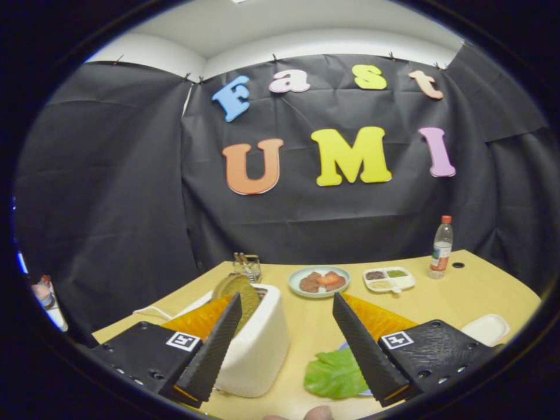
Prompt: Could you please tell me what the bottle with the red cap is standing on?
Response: It is standing on the wooden table.

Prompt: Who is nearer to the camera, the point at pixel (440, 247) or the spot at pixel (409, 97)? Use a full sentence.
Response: Comparing how far the point at pixel (440, 247) and the spot at pixel (409, 97) are from the camera, the nearer is the point at pixel (440, 247).

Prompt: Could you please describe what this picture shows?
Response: A fisheye view shows a two-fingered gripper over a light wooden table with a white toaster, food on dishes, a leafy green and a bottle, in front of black curtains with colourful letters reading "Fast UMI".

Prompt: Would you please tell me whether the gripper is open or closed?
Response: The gripper is open.

